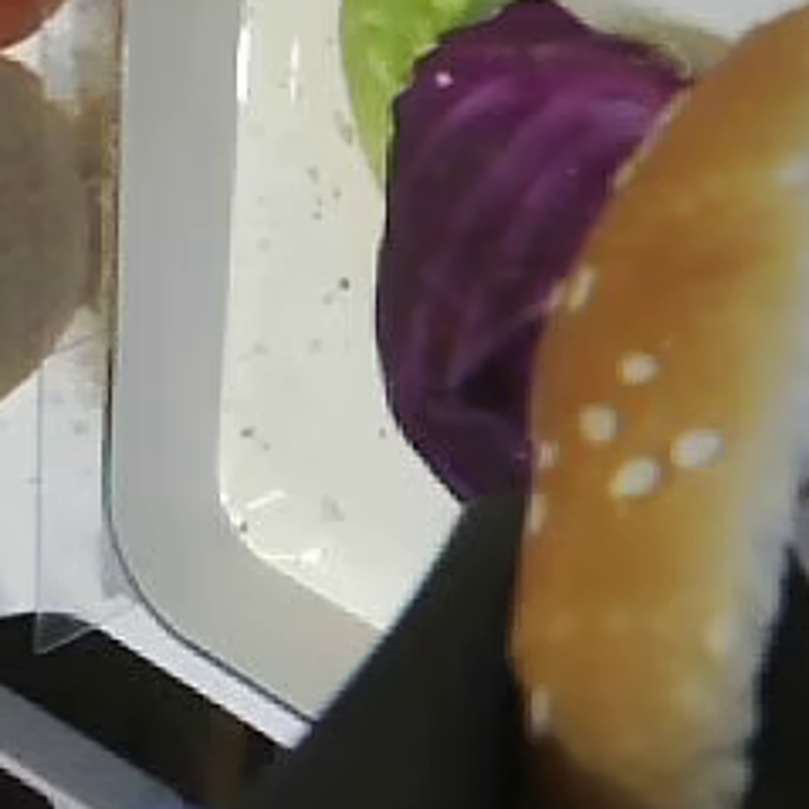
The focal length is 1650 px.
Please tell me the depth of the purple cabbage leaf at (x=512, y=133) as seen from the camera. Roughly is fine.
~0.26 m.
